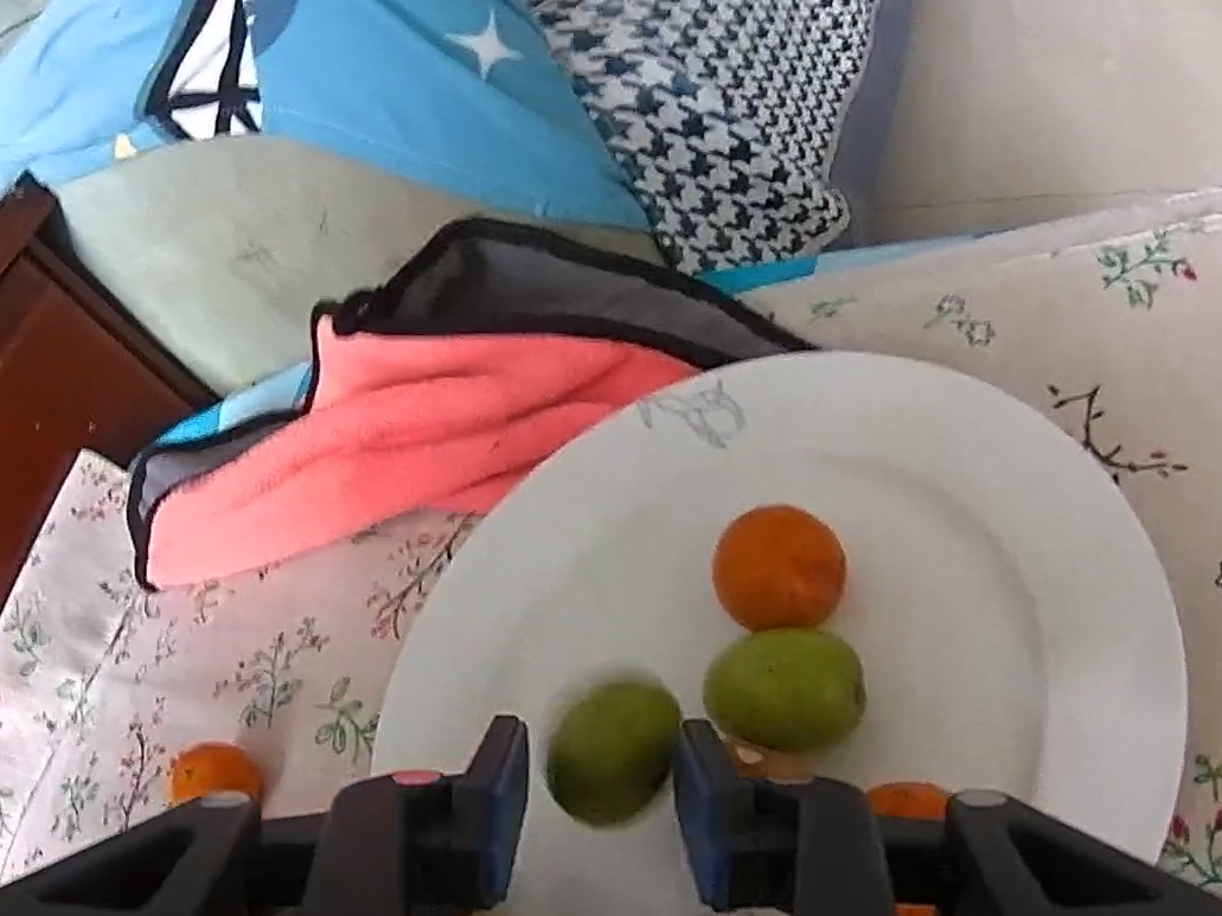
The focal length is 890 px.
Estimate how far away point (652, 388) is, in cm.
27.6
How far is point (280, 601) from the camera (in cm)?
33.9
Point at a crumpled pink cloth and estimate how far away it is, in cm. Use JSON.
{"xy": [415, 434], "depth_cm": 31.2}
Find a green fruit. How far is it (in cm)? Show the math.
Position in the image: (782, 689)
Endpoints: (702, 696), (865, 690)
Span in the image = √((865 - 702)² + (696 - 690)²) = 163 px
Real span ≈ 3.5 cm
Depth = focal length · real span / span in the image = 890 · 3.5 / 163 = 19.1 cm
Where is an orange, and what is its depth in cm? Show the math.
Position in the image: (776, 564)
Endpoints: (711, 570), (847, 563)
Span in the image = √((847 - 711)² + (570 - 563)²) = 136 px
Real span ≈ 3.2 cm
Depth = focal length · real span / span in the image = 890 · 3.2 / 136 = 20.9 cm
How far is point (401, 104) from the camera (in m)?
0.296
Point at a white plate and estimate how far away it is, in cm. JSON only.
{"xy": [1055, 493], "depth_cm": 18.5}
